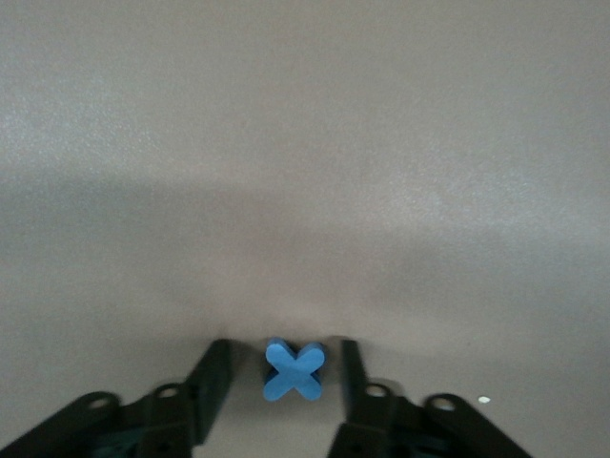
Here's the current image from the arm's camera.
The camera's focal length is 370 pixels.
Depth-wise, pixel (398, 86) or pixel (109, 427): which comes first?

Looks like pixel (109, 427).

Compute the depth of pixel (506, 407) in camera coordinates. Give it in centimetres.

Close to 16 centimetres.

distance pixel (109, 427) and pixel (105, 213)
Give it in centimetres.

Best guess: 8 centimetres.

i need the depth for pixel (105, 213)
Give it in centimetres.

Roughly 14 centimetres.

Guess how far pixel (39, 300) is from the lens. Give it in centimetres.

14 centimetres.

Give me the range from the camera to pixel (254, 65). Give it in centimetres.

The depth is 14 centimetres.

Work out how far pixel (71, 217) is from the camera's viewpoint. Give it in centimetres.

The depth is 14 centimetres.

